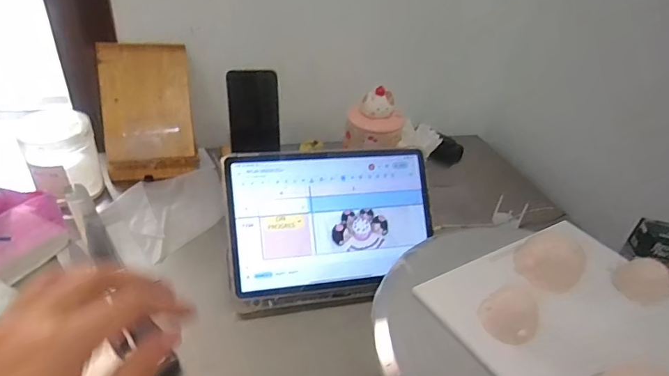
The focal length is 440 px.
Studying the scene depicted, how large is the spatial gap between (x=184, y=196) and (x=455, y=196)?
470 mm

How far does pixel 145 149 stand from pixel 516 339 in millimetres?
567

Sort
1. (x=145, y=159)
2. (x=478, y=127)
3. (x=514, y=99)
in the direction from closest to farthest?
(x=145, y=159)
(x=514, y=99)
(x=478, y=127)

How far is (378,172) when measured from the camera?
556 millimetres

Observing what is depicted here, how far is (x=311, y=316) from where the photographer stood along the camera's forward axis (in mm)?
489

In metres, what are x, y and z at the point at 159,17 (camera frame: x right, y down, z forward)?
(-0.258, -0.248, 0.660)

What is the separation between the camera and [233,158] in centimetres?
50.9

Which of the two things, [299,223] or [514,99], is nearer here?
[299,223]

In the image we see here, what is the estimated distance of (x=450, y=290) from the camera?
0.364 metres

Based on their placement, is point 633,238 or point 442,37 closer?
point 633,238

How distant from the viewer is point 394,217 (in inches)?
21.67

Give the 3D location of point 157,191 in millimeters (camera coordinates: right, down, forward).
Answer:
(-258, 6, 636)

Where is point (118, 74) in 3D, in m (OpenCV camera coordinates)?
(-0.319, -0.165, 0.655)

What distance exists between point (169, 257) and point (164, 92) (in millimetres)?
268

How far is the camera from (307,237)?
0.516 meters

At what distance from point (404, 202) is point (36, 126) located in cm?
48.1

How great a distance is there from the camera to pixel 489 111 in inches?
31.58

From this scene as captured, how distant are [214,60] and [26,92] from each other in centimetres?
187.0

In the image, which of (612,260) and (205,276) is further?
(205,276)

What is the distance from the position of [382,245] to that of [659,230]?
30.2cm

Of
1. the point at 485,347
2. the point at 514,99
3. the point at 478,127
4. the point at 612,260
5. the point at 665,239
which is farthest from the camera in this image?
the point at 478,127

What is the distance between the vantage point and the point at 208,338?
47.3cm

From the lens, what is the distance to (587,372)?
30.5cm
